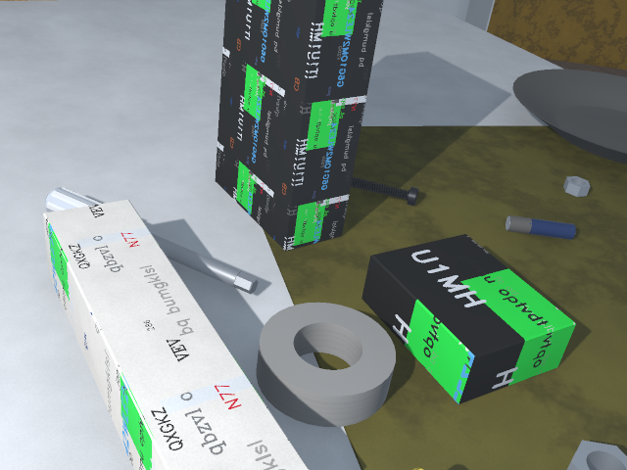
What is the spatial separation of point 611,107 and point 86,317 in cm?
57.4

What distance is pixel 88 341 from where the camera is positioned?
309mm

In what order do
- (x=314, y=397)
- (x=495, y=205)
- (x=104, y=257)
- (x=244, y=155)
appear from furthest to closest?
1. (x=495, y=205)
2. (x=244, y=155)
3. (x=104, y=257)
4. (x=314, y=397)

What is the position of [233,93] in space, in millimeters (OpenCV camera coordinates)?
(-48, -86, 426)

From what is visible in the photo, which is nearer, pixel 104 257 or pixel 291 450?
pixel 291 450

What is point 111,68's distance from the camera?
2.067 feet

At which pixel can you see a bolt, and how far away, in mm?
(386, 190), 481 mm

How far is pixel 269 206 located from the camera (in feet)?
1.373

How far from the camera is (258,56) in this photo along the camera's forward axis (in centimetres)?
39.3

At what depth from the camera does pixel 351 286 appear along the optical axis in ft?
1.295

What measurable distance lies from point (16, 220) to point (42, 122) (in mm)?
136

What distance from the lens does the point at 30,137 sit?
0.500 m

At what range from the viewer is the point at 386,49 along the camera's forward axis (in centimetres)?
78.0

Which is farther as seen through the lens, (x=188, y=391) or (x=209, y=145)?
(x=209, y=145)

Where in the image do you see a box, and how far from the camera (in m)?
(465, 315), 0.335 m

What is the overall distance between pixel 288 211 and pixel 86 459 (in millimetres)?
177

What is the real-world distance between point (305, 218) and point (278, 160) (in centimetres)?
3.8

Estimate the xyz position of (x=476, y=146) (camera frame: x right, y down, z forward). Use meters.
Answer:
(0.135, -0.073, 0.581)

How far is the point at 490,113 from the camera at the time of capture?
2.152ft
